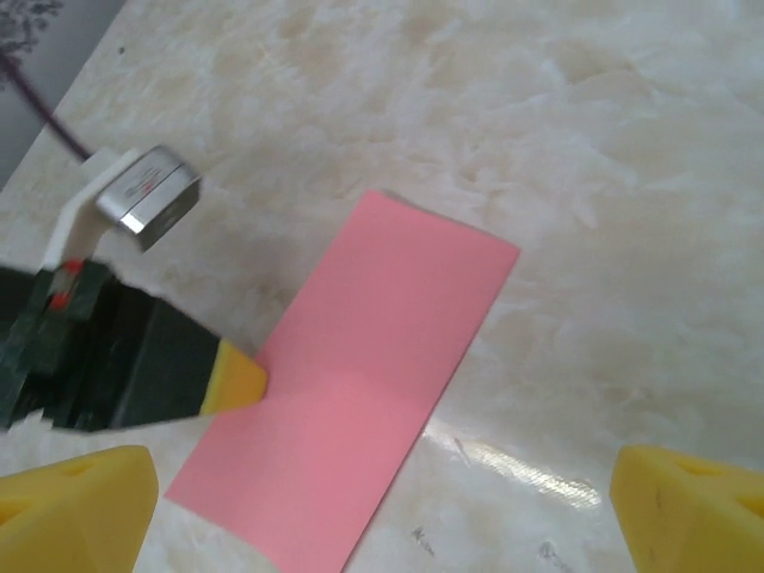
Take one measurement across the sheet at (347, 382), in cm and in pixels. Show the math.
Actual span: about 19.6 cm
Endpoints: (247, 541), (450, 221)
Span in pixels = sqrt((450 - 247)^2 + (541 - 221)^2) = 379 px
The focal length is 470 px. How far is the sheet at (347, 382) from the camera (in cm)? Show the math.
Distance = focal length * actual span / span in pixels = 470 * 19.6 / 379 = 24.3 cm
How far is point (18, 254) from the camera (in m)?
0.453
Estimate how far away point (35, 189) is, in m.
0.493
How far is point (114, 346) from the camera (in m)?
0.189
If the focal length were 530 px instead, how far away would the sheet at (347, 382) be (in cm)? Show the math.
Distance = focal length * actual span / span in pixels = 530 * 19.6 / 379 = 27.4 cm
